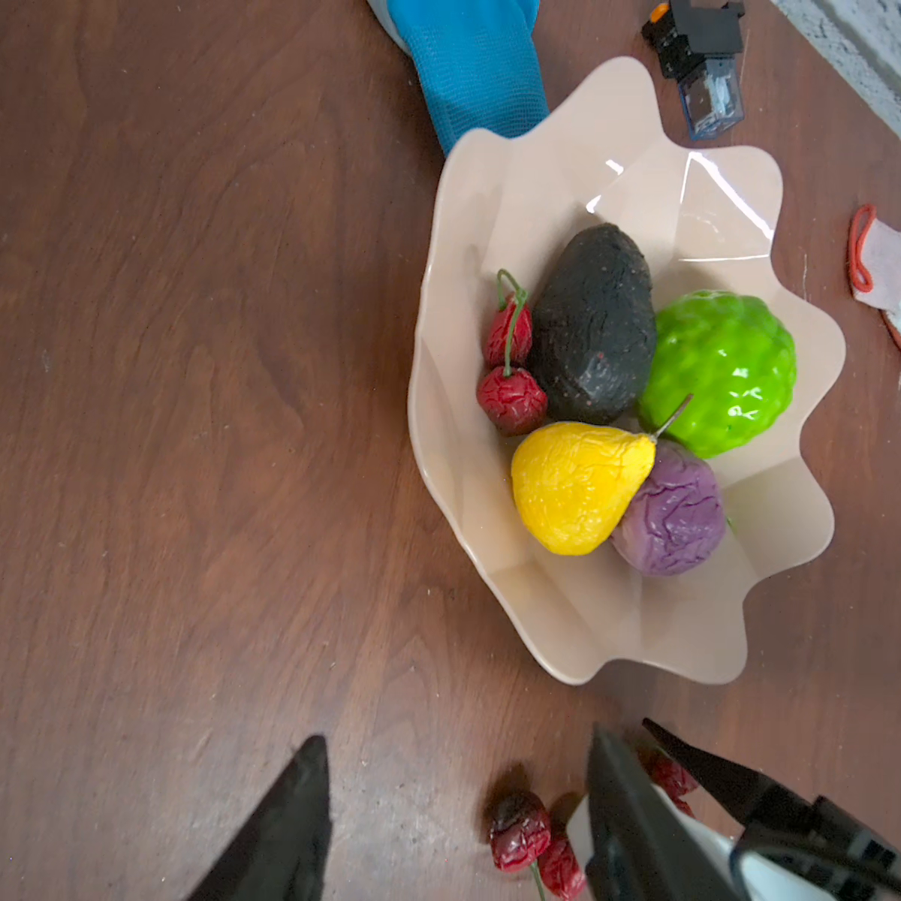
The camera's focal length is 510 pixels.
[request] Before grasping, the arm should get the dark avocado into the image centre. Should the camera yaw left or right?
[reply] Right.
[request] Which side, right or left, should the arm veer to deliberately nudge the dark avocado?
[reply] Right.
